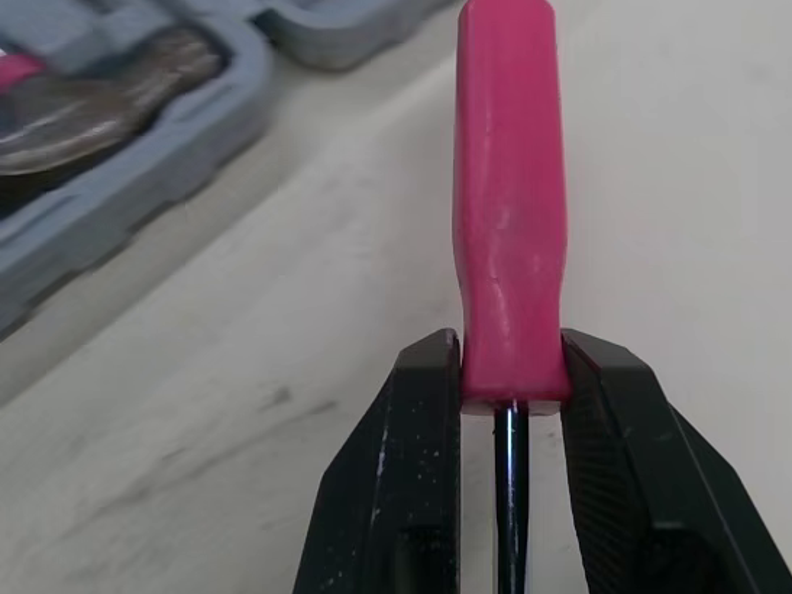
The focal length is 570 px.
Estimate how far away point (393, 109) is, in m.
0.155
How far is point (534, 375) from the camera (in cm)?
9.0
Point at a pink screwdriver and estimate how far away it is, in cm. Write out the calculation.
Position in the image: (507, 241)
Opposite edges: (465, 316), (558, 314)
Apparent span = √((558 - 465)² + (316 - 314)²) = 93 px
Real span ≈ 1.6 cm
Depth = focal length × real span / apparent span = 570 × 1.6 / 93 = 9.8 cm
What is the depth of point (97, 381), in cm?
12.3
